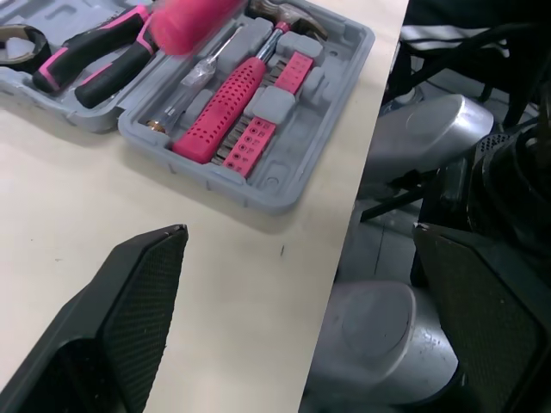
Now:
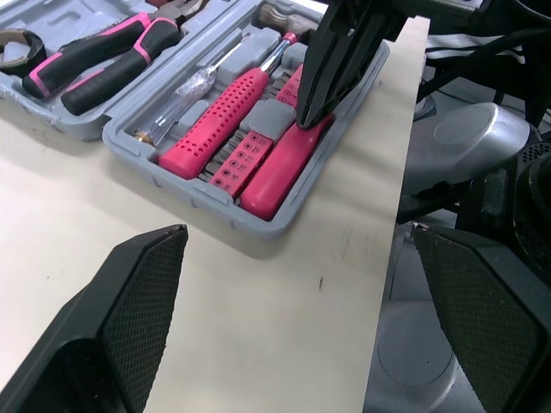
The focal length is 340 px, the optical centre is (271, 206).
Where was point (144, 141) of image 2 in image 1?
[157, 130]
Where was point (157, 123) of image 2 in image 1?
[166, 113]
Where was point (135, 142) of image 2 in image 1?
[150, 131]
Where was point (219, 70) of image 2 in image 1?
[219, 60]
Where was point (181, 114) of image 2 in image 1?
[188, 104]
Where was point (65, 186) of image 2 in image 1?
[84, 175]
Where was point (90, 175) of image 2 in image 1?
[108, 164]
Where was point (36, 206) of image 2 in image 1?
[60, 196]
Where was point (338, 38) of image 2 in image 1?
moved
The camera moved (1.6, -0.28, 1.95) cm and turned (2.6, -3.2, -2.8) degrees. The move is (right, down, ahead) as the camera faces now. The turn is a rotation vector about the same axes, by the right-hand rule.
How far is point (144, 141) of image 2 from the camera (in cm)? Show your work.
Match in image 1: (157, 130)
Lens distortion: small
Without the rotation = (157, 130) rotated by (-2.6, 3.2, 2.8) degrees = (182, 142)
Parallax in x = 182 - 144 = 38 px
Pixels from centre = 182 - 271 = -89 px
Depth = (focal length · move right - pixels from centre · move ahead) / parallax = (340 · 1.6 - (-89) · 1.95) / 38 = (544 - (-173.55)) / 38 = 717.55 / 38 = 18.9 cm
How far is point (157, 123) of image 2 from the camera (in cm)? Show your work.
Match in image 1: (166, 113)
Lens distortion: small
Without the rotation = (166, 113) rotated by (-2.6, 3.2, 2.8) degrees = (192, 126)
Parallax in x = 192 - 157 = 35 px
Pixels from centre = 192 - 271 = -79 px
Depth = (focal length · move right - pixels from centre · move ahead) / parallax = (340 · 1.6 - (-79) · 1.95) / 35 = (544 - (-154.05)) / 35 = 698.05 / 35 = 19.9 cm
